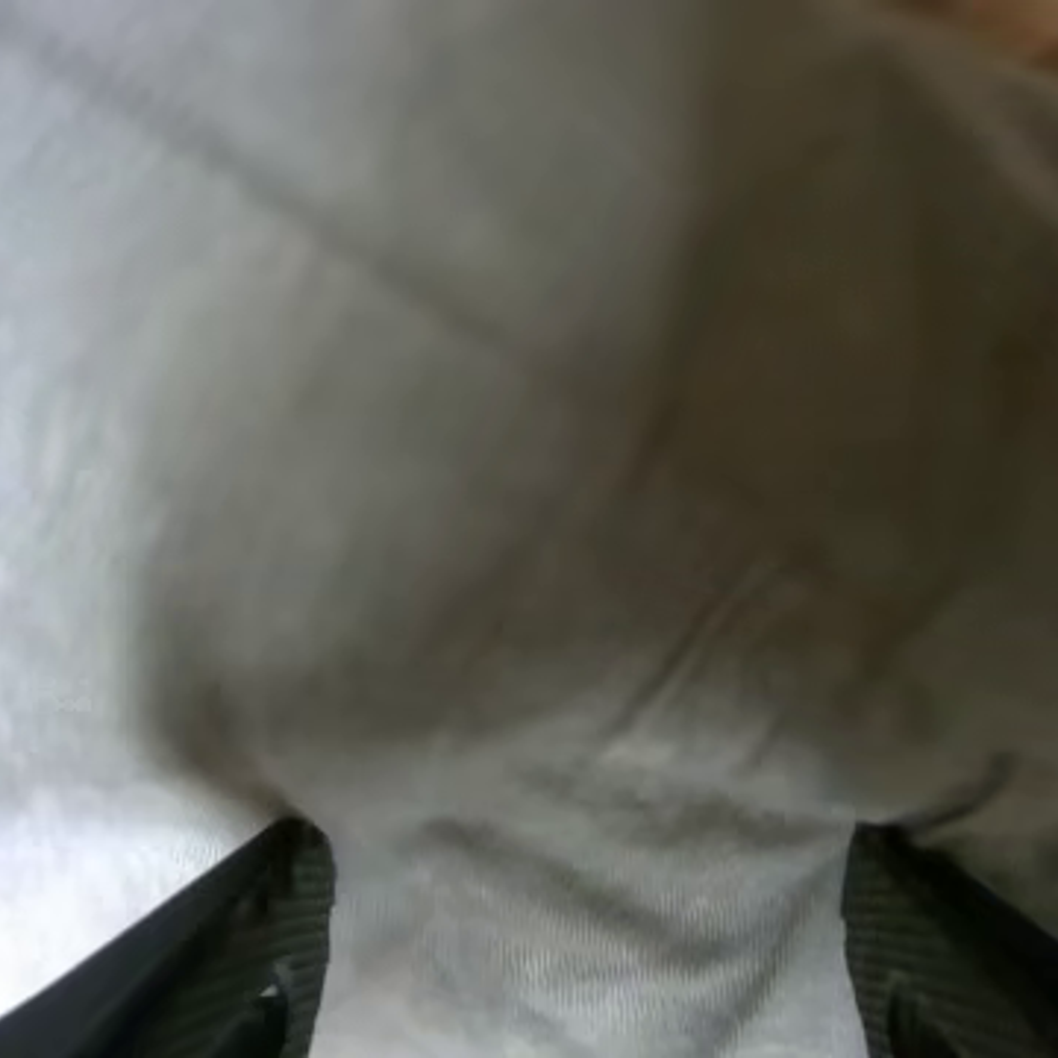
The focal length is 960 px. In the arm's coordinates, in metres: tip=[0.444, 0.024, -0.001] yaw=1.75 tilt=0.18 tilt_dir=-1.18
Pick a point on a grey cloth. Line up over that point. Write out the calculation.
Grey cloth: pixel (574, 436)
Spot straight below the gripper: (594, 840)
Offset right in the image ≈ -0.002 m
Offset up in the image ≈ 0.044 m
Image right, in the arm's axes = (cos(yaw), sin(yaw)) = (cos(1.75), sin(1.75)) = (-0.178, 0.984)
Image up, in the arm's axes = (-sin(yaw), cos(yaw)) = (-0.984, -0.178)
Move = offset right * image right + offset up * image up = -0.002 * (-0.178, 0.984) + 0.044 * (-0.984, -0.178) = (-0.043, -0.010) m
New position = tip + move = (0.444, 0.024) + (-0.043, -0.010) = (0.401, 0.014) m
Length of the move = sqrt((-0.043)^2 + (-0.010)^2) = 0.044 m
Lined up already (within 0.02 m)? 0.044 >= 0.02, so no
